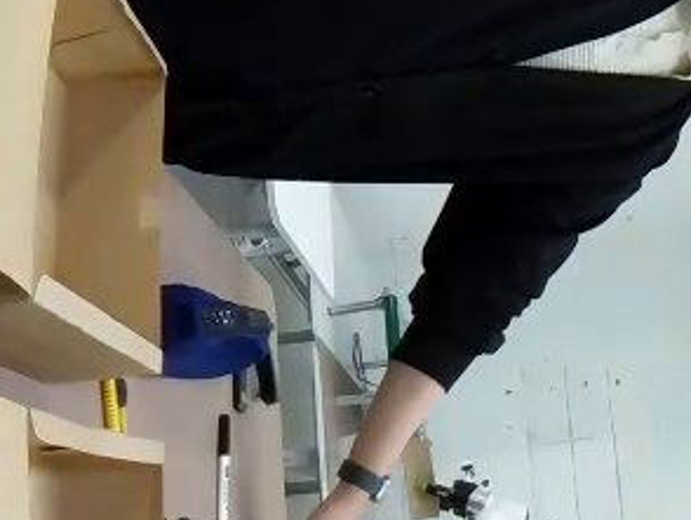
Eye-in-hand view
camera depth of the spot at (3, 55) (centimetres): 36.2
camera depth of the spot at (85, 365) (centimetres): 52.8
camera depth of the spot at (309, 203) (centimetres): 214.8
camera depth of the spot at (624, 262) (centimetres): 328.4
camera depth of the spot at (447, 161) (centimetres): 84.1
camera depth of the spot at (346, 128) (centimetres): 81.8
